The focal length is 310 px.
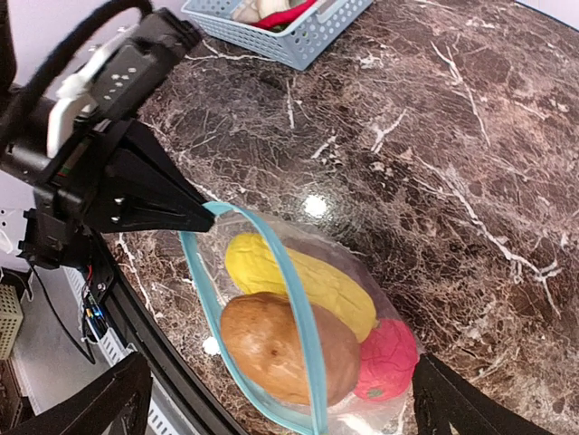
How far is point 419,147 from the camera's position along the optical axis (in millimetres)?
314

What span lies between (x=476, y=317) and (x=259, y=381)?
0.719ft

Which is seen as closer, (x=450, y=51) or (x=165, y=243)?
(x=450, y=51)

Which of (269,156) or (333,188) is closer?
(333,188)

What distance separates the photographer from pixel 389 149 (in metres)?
0.327

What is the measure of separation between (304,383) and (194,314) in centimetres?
25.9

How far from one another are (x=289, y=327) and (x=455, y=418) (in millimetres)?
96

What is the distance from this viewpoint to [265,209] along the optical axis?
0.368 meters

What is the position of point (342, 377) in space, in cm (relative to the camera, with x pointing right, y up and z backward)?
(3.4, -8.8, -15.4)

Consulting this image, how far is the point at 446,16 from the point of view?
13.37 inches

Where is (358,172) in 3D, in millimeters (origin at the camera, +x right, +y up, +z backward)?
(86, 51, -335)

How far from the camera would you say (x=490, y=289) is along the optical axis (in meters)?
0.247

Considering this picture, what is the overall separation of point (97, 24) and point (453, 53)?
40.5cm

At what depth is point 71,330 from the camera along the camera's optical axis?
1.525ft

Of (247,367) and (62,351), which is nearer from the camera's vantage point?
(247,367)

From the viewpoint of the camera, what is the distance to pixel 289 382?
14.4 cm

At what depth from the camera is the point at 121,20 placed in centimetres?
47.4

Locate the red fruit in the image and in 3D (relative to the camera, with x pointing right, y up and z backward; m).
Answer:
(391, 362), at (0.079, -0.103, -0.197)
